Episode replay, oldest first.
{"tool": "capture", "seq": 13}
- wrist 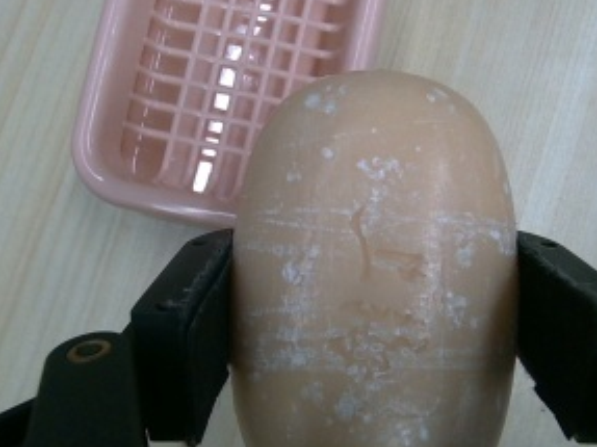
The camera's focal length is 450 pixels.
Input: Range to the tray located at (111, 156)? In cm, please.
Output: 15.0 cm
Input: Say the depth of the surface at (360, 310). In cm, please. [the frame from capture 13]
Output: 7.2 cm
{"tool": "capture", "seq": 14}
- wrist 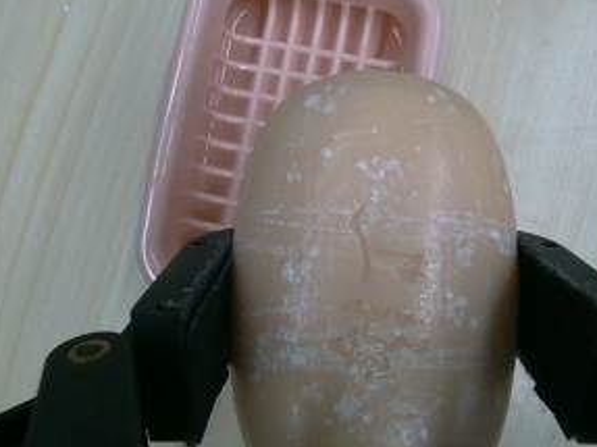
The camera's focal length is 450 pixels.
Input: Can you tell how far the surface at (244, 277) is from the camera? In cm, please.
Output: 8.2 cm
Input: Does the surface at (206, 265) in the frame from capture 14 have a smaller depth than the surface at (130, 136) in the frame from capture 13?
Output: Yes
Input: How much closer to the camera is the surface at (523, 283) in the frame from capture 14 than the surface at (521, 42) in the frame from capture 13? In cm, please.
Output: 8.1 cm
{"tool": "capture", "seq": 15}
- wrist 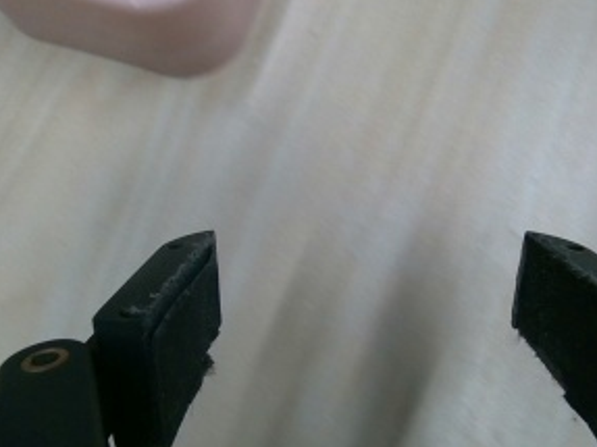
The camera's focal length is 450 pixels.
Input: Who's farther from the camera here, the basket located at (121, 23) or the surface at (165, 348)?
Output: The basket located at (121, 23)
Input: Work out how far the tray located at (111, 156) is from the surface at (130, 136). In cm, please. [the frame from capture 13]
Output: 1.1 cm
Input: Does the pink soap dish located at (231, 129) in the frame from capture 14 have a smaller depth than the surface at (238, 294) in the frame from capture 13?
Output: No
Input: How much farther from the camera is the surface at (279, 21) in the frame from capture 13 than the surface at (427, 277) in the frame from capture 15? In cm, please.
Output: 2.7 cm
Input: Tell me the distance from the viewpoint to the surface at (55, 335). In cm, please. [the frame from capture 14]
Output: 18.3 cm
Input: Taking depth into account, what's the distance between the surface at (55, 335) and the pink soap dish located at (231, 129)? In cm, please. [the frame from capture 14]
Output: 10.8 cm
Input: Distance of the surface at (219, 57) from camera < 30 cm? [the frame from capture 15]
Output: Yes
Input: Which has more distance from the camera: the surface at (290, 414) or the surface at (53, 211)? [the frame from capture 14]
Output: The surface at (53, 211)
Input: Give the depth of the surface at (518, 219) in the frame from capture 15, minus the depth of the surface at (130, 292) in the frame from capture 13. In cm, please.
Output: -3.5 cm
